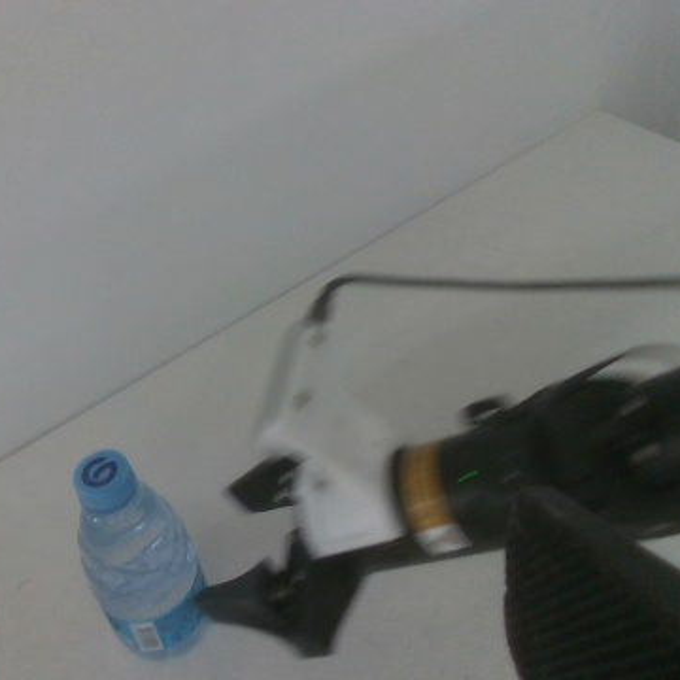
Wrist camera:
Is the bottle at pixel 135,544 leftward or rightward of the gripper?

Left.

Suppose you drive the end effector forward by 60 cm. Would you still come up short of the bottle at pixel 135,544? Return a boolean.

False

